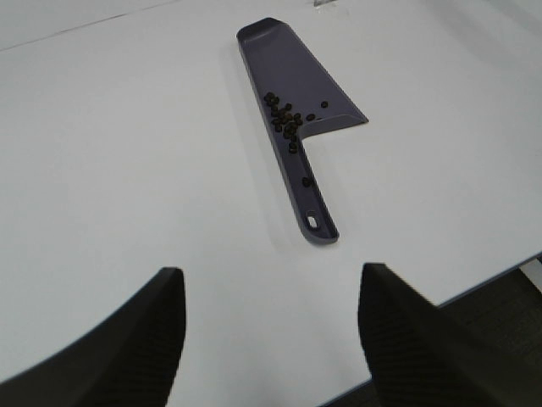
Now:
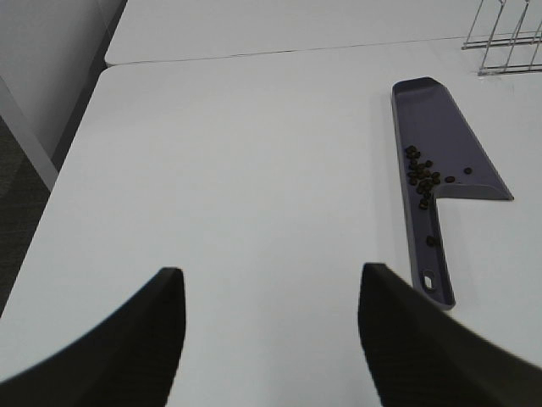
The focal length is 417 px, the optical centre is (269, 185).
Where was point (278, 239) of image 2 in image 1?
[159, 226]
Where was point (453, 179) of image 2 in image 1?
[313, 116]
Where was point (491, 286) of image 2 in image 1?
[366, 207]
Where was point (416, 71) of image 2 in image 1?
[254, 14]
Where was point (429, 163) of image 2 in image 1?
[289, 105]
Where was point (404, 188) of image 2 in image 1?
[271, 137]
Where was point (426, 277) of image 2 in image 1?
[310, 218]
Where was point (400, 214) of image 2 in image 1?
[274, 163]
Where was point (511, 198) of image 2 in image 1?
[366, 121]
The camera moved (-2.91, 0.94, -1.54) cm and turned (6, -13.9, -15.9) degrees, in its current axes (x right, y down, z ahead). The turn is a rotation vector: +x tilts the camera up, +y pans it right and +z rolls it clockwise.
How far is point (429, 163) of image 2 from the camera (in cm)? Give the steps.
Match in image 1: (289, 105)
Lens distortion: small
With the camera's turn undone = (289, 105) rotated by (-6, 13.9, 15.9) degrees = (408, 170)
Disparity in x = 408 - 429 = -21 px
Pixels from centre = 408 - 269 = 139 px
Depth = (focal length * move right - pixels from centre * move ahead) / disparity = (417 * (-2.91) - 139 * (-1.54)) / (-21) = (-1213.47 - (-214.06)) / (-21) = -999.41 / (-21) = 47.6 cm
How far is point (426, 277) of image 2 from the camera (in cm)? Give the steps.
Match in image 1: (310, 218)
Lens distortion: small
With the camera's turn undone = (310, 218) rotated by (-6, 13.9, 15.9) degrees = (399, 290)
Disparity in x = 399 - 426 = -27 px
Pixels from centre = 399 - 269 = 130 px
Depth = (focal length * move right - pixels from centre * move ahead) / disparity = (417 * (-2.91) - 130 * (-1.54)) / (-27) = (-1213.47 - (-200.2)) / (-27) = -1013.27 / (-27) = 37.5 cm
